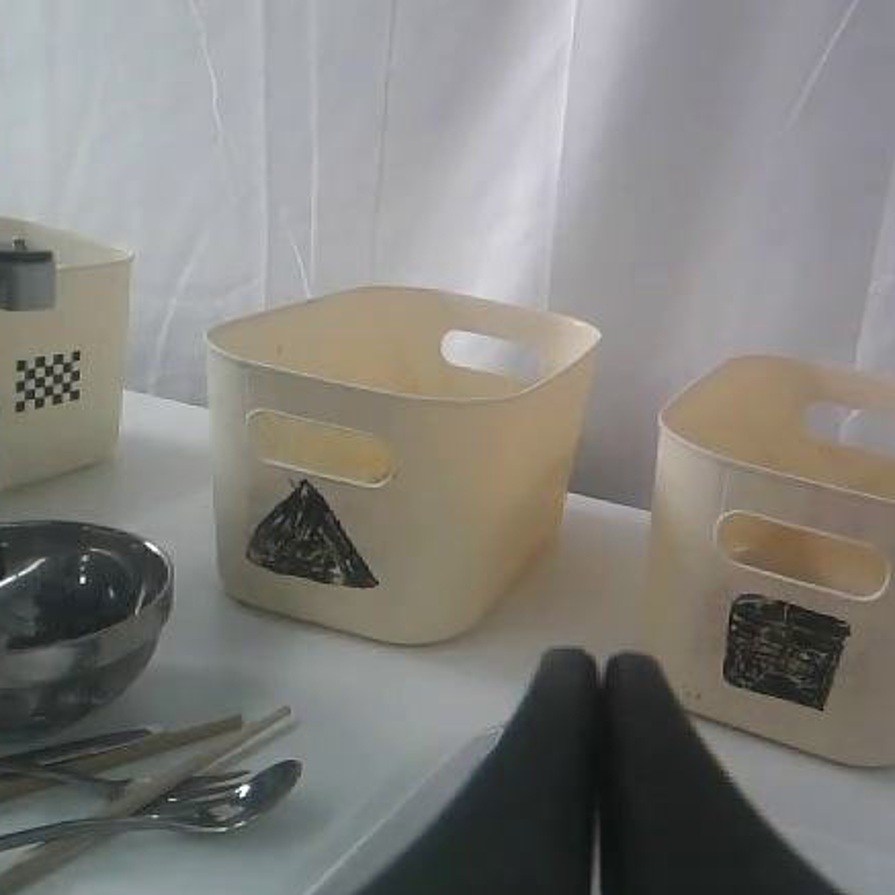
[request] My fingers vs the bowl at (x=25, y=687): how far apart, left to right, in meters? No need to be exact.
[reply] Around 0.23 m to the left.
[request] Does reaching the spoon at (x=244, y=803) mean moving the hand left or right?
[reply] That's left.
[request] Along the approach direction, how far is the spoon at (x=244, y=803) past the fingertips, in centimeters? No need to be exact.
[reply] The spoon at (x=244, y=803): 24 cm.
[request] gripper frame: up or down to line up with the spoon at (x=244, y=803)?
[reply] Shift down.
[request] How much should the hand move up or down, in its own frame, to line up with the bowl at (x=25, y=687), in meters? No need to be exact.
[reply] Shift 0.17 m down.
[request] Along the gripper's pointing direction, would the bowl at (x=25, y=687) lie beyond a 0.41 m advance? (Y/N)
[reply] N
